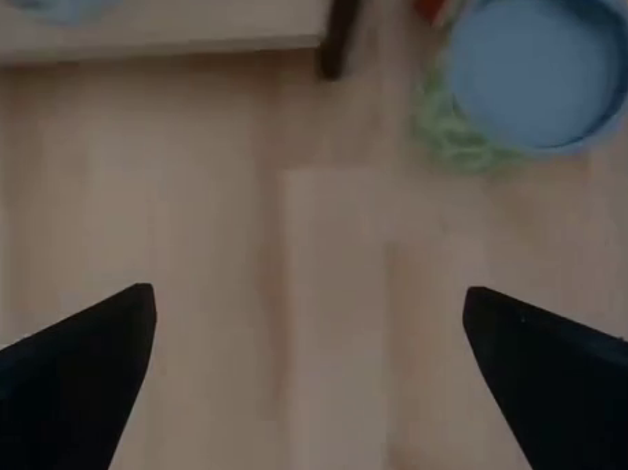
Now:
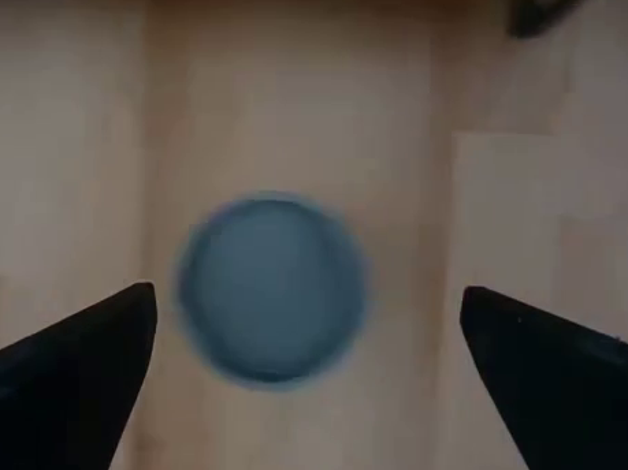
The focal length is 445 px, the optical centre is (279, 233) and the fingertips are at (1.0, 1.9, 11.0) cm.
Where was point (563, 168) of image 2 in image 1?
[379, 194]
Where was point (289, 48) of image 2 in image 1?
[131, 112]
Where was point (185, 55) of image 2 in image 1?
[38, 126]
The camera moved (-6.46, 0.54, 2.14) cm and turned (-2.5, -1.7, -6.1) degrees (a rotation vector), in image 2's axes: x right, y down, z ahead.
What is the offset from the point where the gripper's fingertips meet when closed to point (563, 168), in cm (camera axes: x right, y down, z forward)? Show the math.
In image 1: (379, 194)
Lens distortion: small
Corrected for the turn = (379, 194) rotated by (2.5, 1.7, 6.1) degrees = (398, 186)
Disparity in x = 398 - 563 = -165 px
Pixels from centre = 398 - 279 = 119 px
Depth = (focal length * move right - pixels from centre * move ahead) / disparity = (445 * (-6.46) - 119 * 2.14) / (-165) = (-2874.7 - 254.66) / (-165) = -3129.36 / (-165) = 19.0 cm
Right of the camera = (x - centre x) * depth / focal length = (563 - 279) * 19.0 / 445 = 12.1 cm
Down from the camera = (y - centre y) * depth / focal length = (168 - 233) * 19.0 / 445 = -2.8 cm
Offset = (right, down, depth) - fingertips = (12.1, -2.8, 19.0) - (1.0, 1.9, 11.0) = (11.1, -4.7, 8.0) cm
Between the fingers? no
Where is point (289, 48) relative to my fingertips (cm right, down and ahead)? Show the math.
In image 1: (131, 112)
Lens distortion: small
Corrected for the turn = (131, 112) rotated by (2.5, 1.7, 6.1) degrees = (158, 78)
Disparity in x = 158 - 289 = -131 px
Pixels from centre = 158 - 279 = -121 px
Depth = (focal length * move right - pixels from centre * move ahead) / disparity = (445 * (-6.46) - (-121) * 2.14) / (-131) = (-2874.7 - (-258.94)) / (-131) = -2615.76 / (-131) = 20.0 cm
Right of the camera = (x - centre x) * depth / focal length = (289 - 279) * 20.0 / 445 = 0.4 cm
Down from the camera = (y - centre y) * depth / focal length = (48 - 233) * 20.0 / 445 = -8.3 cm
Offset = (right, down, depth) - fingertips = (0.4, -8.3, 20.0) - (1.0, 1.9, 11.0) = (-0.6, -10.2, 9.0) cm
Between the fingers? no
